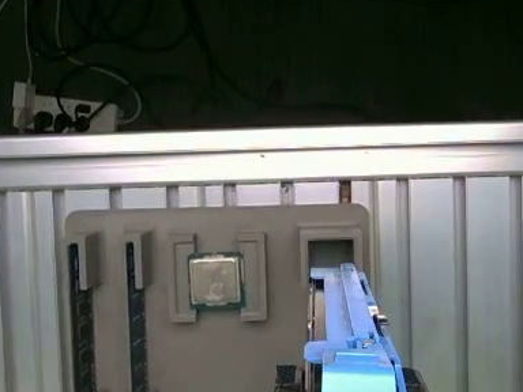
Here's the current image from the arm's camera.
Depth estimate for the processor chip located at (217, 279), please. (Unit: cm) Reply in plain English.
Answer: The depth is 35.2 cm.
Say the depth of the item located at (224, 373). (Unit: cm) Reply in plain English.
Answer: 36.5 cm from the camera.
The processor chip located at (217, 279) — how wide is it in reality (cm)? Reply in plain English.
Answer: I'd put it at 3.6 cm.
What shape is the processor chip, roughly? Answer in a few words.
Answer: roughly square and flat
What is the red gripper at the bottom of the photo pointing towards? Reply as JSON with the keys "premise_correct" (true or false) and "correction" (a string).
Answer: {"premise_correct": false, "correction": "The gripper at the bottom is blue, not red."}
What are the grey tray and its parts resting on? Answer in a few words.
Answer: a ridged silver metal surface
